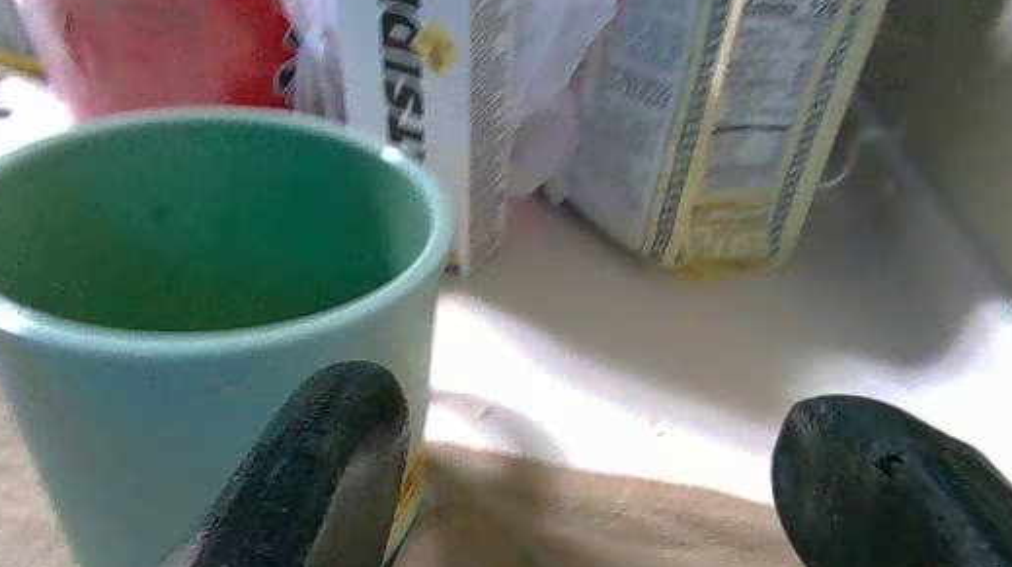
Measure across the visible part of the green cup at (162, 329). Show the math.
Physical size ≈ 7.6 cm
Edges: (12, 405), (440, 189)
Size in the image = √((440 - 12)² + (405 - 189)²) = 479 px
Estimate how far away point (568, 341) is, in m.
0.24
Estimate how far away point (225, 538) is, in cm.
6.3
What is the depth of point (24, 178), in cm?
13.2
